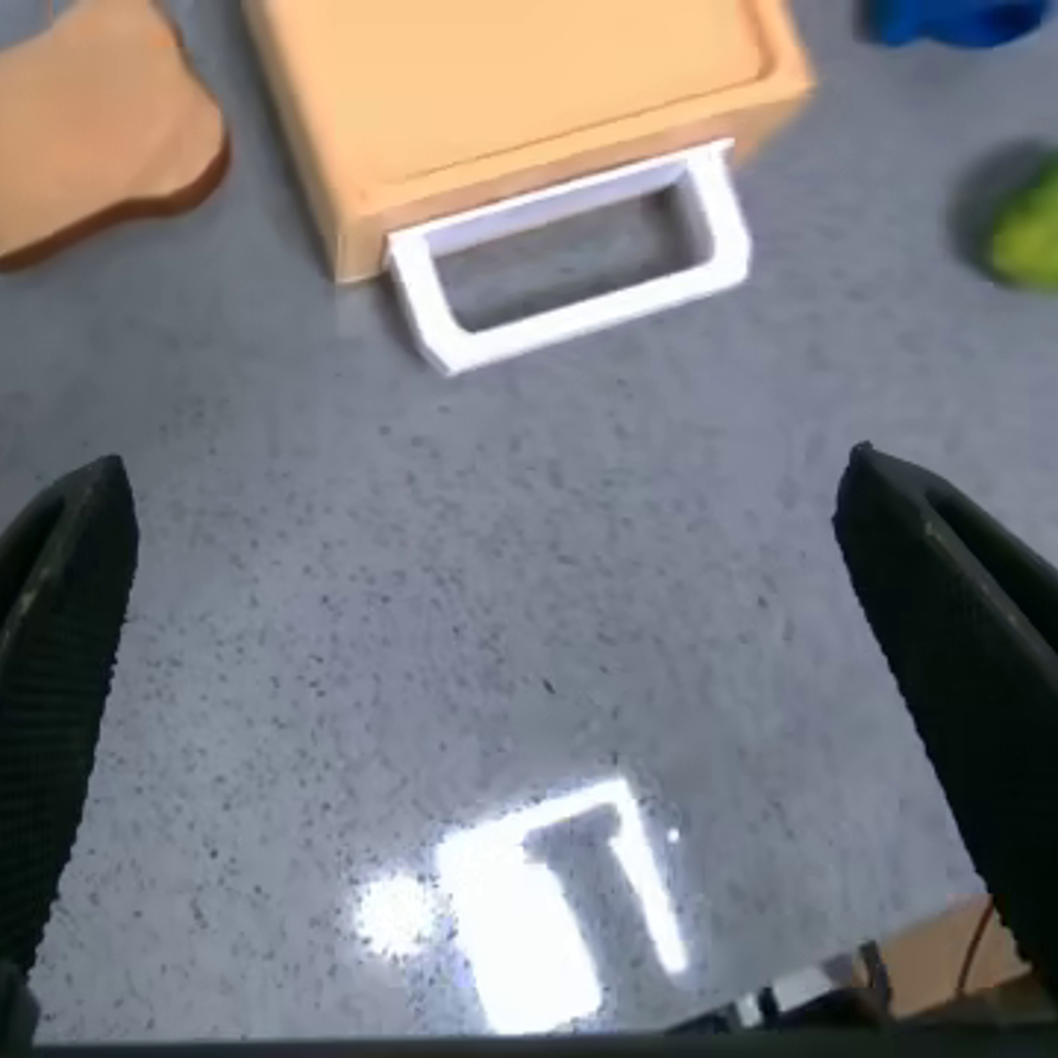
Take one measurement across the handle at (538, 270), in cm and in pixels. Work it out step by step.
Real span ~ 14.7 cm
Endpoints: (407, 308), (740, 212)
Span in pixels = sqrt((740 - 407)**2 + (308 - 212)**2) = 347 px
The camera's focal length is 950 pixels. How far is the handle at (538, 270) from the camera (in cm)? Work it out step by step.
Distance from the camera = focal length * real span / span in pixels = 950 * 14.7 / 347 = 40.2 cm
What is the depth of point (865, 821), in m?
0.424
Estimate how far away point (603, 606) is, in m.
0.420
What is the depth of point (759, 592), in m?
0.428
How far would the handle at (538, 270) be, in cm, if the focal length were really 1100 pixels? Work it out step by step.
Distance from the camera = focal length * real span / span in pixels = 1100 * 14.7 / 347 = 46.6 cm
